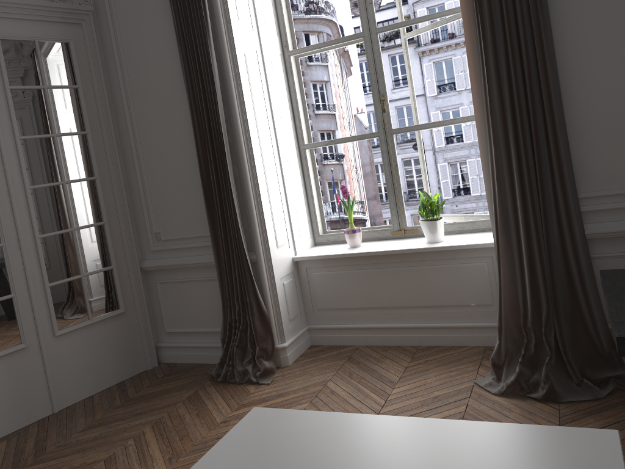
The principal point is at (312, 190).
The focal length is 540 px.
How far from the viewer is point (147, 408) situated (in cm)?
343

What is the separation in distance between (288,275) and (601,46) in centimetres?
243

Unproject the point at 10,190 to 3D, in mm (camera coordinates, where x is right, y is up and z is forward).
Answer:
(-1952, -1, 3489)

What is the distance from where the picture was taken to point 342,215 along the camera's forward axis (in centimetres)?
711

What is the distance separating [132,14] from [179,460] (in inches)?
118

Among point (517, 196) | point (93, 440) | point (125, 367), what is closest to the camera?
point (517, 196)

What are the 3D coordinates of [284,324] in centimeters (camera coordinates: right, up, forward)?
(-20, -94, 378)

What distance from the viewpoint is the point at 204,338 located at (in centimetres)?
407

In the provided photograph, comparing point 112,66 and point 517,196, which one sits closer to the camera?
point 517,196

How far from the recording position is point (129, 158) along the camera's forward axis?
414 centimetres

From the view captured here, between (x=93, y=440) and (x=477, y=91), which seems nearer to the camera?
(x=477, y=91)

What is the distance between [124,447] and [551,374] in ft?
7.66

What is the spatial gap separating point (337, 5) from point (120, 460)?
5654mm

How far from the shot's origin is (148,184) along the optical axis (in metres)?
4.10

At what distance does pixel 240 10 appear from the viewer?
147 inches

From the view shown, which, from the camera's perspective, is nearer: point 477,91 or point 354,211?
point 477,91

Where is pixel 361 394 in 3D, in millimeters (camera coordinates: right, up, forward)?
(285, -1183, 3129)

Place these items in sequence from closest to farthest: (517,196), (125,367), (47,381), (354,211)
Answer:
(517,196) → (47,381) → (125,367) → (354,211)

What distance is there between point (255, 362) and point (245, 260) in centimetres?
69

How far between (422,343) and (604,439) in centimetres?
266

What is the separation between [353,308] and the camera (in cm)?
391

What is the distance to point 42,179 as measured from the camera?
366 cm

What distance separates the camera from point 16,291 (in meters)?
3.46
